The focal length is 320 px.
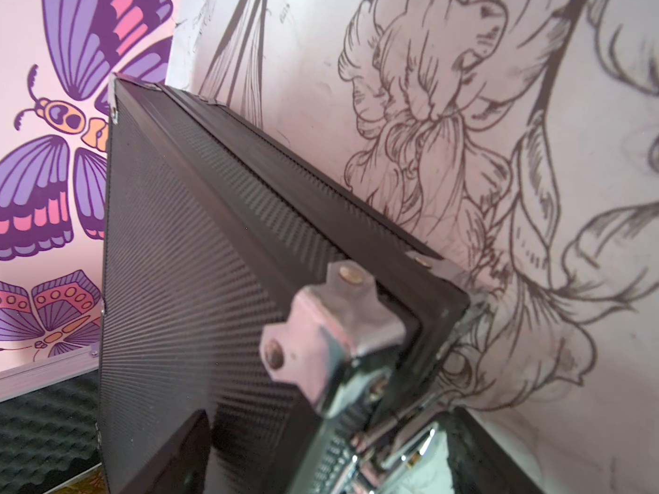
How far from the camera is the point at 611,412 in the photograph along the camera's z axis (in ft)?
0.250

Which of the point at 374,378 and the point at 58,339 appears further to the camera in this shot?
the point at 58,339

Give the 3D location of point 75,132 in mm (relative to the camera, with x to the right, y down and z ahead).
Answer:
(-258, -108, 319)

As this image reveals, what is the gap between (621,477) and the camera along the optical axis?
0.075 meters

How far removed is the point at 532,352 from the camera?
8.8 centimetres

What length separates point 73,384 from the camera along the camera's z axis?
347mm

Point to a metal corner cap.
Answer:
[339,333]

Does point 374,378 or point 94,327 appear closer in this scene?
point 374,378

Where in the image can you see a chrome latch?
(373, 464)

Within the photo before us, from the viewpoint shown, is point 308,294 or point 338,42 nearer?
point 308,294

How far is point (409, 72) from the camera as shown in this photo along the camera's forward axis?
111mm

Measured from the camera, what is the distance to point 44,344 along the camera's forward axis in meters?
0.477

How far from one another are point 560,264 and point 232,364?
9.0 cm

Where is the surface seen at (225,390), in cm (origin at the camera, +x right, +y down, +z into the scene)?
(-2.9, 3.8, 8.9)

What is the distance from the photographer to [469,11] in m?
0.096

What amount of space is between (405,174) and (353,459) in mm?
85

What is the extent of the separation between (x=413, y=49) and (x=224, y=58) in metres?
0.150

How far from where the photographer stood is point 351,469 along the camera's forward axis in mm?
78

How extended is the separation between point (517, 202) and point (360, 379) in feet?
0.212
